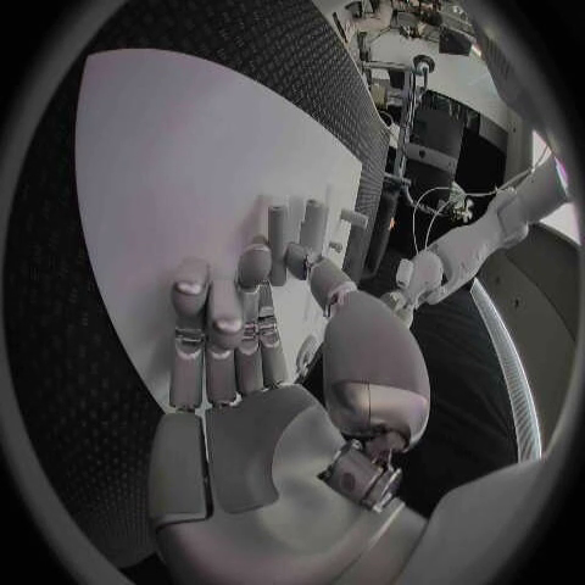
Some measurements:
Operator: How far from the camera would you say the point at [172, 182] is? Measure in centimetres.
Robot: about 6.4 centimetres
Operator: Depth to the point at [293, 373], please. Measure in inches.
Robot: about 12.7 inches
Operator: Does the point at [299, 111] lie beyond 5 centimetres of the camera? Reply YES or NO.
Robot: YES
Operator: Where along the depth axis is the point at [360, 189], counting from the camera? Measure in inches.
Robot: about 12.3 inches
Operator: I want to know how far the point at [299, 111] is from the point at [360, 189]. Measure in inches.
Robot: about 10.2 inches
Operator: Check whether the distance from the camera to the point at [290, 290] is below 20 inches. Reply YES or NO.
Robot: YES
